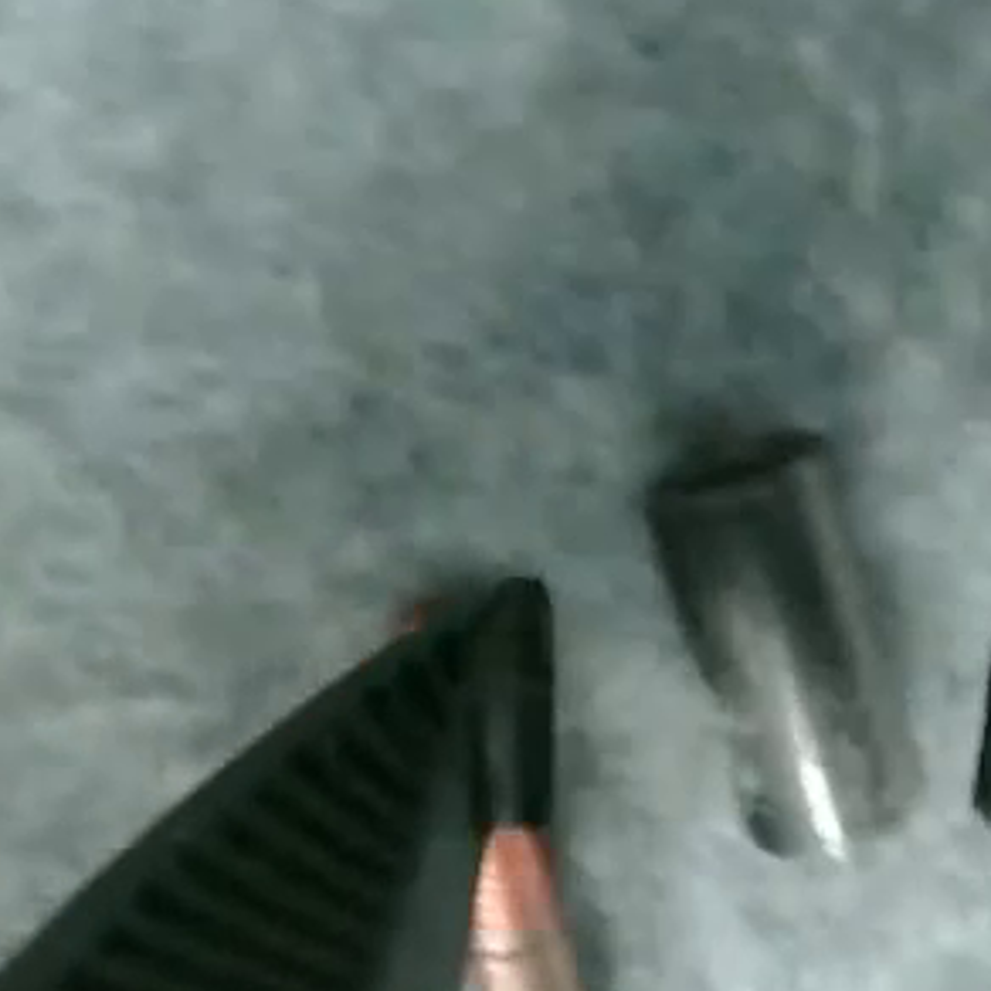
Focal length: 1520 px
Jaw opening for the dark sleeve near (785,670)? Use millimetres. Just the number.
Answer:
18
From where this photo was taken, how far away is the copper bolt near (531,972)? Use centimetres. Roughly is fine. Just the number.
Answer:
13
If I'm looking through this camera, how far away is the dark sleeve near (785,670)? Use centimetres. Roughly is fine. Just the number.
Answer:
13
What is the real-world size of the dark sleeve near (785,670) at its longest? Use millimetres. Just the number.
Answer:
37
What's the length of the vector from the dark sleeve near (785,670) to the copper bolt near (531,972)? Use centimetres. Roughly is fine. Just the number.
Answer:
3
